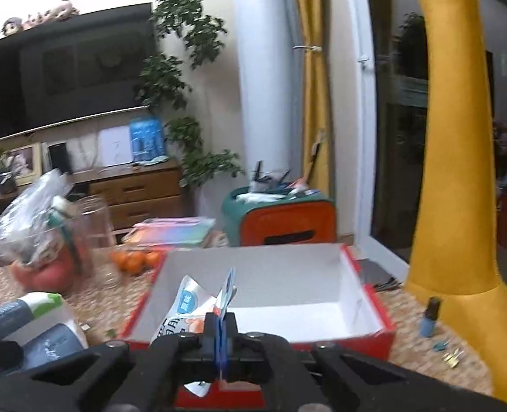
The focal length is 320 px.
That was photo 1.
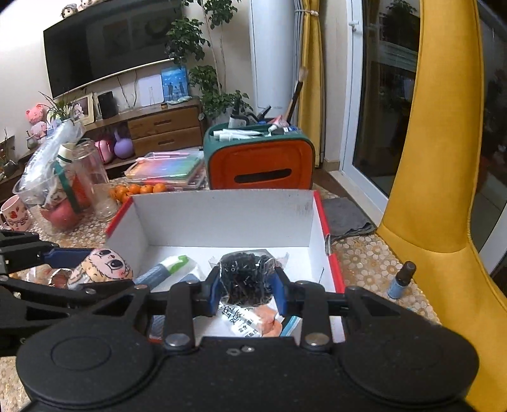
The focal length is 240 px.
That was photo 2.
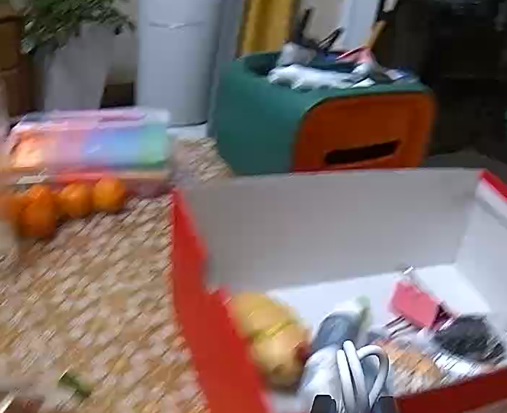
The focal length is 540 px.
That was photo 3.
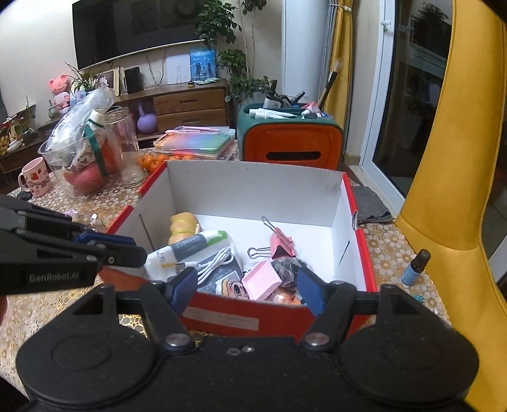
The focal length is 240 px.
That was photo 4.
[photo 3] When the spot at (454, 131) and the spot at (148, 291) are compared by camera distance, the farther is the spot at (454, 131).
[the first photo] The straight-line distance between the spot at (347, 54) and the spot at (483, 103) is 1.23 m.
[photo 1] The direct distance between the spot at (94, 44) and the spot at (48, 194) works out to 1.52 m.
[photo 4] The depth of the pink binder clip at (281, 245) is 0.31 m.
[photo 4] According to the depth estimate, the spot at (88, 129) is 0.40 m from the camera.
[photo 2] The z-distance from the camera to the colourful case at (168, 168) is 0.53 m.
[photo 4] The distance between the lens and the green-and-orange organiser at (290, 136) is 0.38 m.
